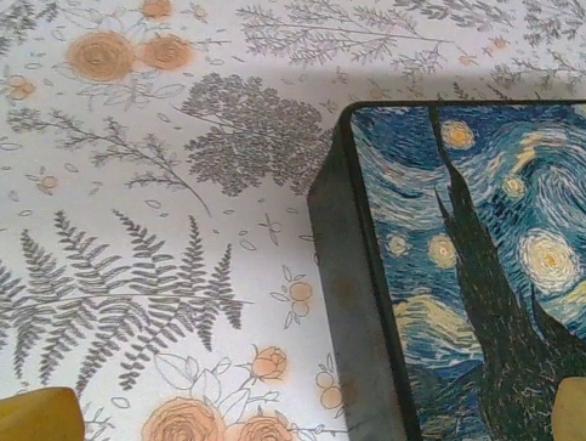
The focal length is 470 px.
Looking at this photo, what's the depth of the surface at [136, 128]? Use m. Format: JSON
=> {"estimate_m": 0.297}
In this picture, how far from the camera is the dark starry-night painted tin box located at [498, 283]? Use m. Format: JSON
=> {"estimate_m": 0.205}
From this vantage point, how far off is the surface at [335, 219]? Use m. Format: JSON
=> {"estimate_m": 0.242}
